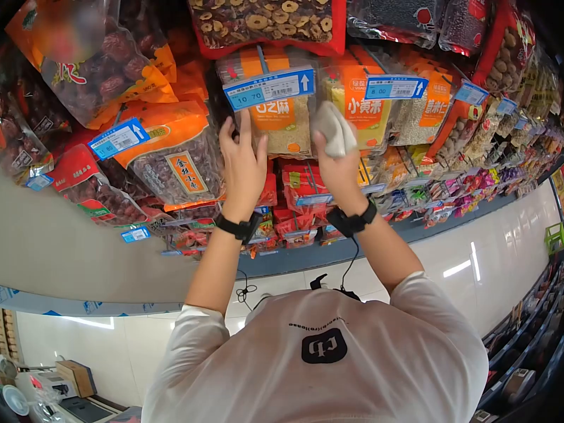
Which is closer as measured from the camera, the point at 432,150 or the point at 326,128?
the point at 326,128

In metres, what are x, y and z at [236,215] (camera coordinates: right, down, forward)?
(-0.078, 0.007, 0.366)

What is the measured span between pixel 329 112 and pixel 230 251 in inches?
11.34

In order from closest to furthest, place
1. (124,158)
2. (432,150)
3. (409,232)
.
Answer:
(124,158) → (432,150) → (409,232)

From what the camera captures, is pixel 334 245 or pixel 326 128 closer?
pixel 326 128

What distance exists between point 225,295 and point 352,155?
336mm

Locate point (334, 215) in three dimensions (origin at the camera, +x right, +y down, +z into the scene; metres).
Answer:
(0.105, 0.007, 0.425)

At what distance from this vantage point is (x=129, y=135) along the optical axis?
0.213 meters

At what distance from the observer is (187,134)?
12.69 inches

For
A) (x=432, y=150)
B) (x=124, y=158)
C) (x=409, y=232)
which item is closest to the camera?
(x=124, y=158)

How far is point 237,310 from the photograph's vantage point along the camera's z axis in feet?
4.411

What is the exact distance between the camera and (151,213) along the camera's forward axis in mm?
622

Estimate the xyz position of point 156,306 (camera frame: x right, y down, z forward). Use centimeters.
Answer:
(-51.0, 40.0, 72.3)

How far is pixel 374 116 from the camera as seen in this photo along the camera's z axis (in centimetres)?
35.4

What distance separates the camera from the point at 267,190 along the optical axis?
0.643 m

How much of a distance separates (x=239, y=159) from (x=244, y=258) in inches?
44.02

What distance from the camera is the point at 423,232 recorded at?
1318 millimetres

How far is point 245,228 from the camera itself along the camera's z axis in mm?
391

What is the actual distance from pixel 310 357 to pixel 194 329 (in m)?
0.185

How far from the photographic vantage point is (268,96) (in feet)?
0.747

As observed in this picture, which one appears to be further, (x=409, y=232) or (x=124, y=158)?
(x=409, y=232)

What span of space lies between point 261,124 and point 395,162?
20.12 inches

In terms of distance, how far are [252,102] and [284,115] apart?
122 mm
